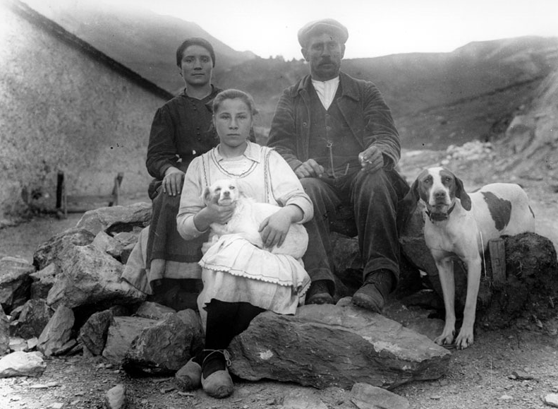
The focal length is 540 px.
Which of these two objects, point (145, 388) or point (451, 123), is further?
point (451, 123)

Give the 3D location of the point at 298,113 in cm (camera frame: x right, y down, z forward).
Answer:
(13, -60, 360)

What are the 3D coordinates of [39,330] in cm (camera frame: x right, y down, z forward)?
(-162, 85, 363)

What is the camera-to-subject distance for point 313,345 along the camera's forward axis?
9.55 feet

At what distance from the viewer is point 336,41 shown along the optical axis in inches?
140

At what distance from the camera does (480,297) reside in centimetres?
334

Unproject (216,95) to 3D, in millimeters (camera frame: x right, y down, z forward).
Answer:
(-408, -706, 3518)

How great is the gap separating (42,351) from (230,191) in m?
1.62

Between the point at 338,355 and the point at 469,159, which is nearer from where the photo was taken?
the point at 338,355

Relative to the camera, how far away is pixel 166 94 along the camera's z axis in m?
3.70

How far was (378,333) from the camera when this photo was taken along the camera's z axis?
2933 mm

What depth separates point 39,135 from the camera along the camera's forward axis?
361 cm

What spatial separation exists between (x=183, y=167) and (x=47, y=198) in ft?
3.29

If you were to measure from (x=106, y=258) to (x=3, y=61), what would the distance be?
147 centimetres

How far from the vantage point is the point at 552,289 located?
3379 millimetres

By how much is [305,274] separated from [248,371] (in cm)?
62

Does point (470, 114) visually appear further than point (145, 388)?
Yes

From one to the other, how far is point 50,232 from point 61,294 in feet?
1.84

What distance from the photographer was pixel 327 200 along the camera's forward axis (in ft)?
11.1

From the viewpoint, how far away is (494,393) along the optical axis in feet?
9.78

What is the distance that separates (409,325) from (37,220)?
262 cm
